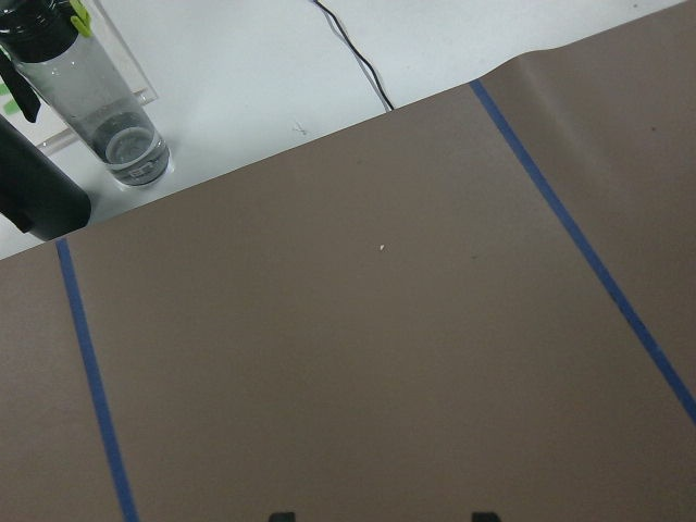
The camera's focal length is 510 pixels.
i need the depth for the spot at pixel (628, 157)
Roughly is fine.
It's 44 centimetres away.
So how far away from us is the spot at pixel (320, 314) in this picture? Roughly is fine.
40 centimetres.
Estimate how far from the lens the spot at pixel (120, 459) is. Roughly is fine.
I'd say 37 centimetres.
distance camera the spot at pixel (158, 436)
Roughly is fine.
Looks like 38 centimetres.
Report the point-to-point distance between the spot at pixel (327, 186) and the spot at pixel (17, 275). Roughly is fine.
Best guess: 27 centimetres.
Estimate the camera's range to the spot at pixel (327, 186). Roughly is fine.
The depth is 44 centimetres.
